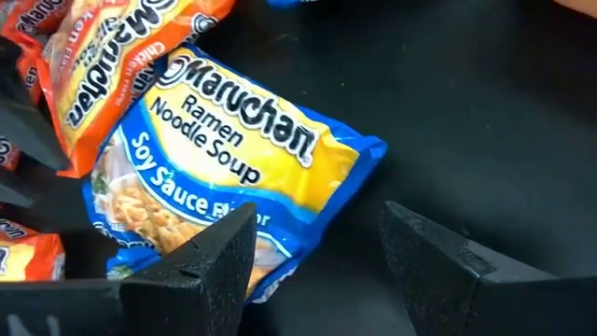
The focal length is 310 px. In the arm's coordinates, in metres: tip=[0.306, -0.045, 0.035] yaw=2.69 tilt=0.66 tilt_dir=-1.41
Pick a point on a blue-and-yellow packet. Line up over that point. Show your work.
Blue-and-yellow packet: pixel (215, 147)
Spot straight below the gripper: (355, 218)
Gap right in the picture ≈ -0.054 m
Gap up in the picture ≈ 0.031 m
Picture right, in the arm's axes = (cos(yaw), sin(yaw)) = (cos(2.69), sin(2.69)) = (-0.900, 0.436)
Picture up, in the arm's axes = (-sin(yaw), cos(yaw)) = (-0.436, -0.900)
Move = gap right × picture right + gap up × picture up = -0.054 × (-0.900, 0.436) + 0.031 × (-0.436, -0.900) = (0.035, -0.051) m
New position = tip + move = (0.306, -0.045) + (0.035, -0.051) = (0.341, -0.096) m
Length of the move = √(0.035² + (-0.051)²) = 0.062 m
Lined up before moving (within 0.02 m)? 0.062 ≥ 0.02, so no
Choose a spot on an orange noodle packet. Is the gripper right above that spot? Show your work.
Orange noodle packet: pixel (115, 35)
Spot straight below the gripper: (355, 218)
Gap right in the picture ≈ -0.107 m
Gap up in the picture ≈ 0.090 m
Picture right, in the arm's axes = (cos(yaw), sin(yaw)) = (cos(2.69), sin(2.69)) = (-0.900, 0.436)
Picture up, in the arm's axes = (-sin(yaw), cos(yaw)) = (-0.436, -0.900)
Move = gap right × picture right + gap up × picture up = -0.107 × (-0.900, 0.436) + 0.090 × (-0.436, -0.900) = (0.057, -0.128) m
New position = tip + move = (0.306, -0.045) + (0.057, -0.128) = (0.363, -0.173) m
Length of the move = √(0.057² + (-0.128)²) = 0.140 m
Lined up (within 0.02 m)? 0.140 ≥ 0.02, so no
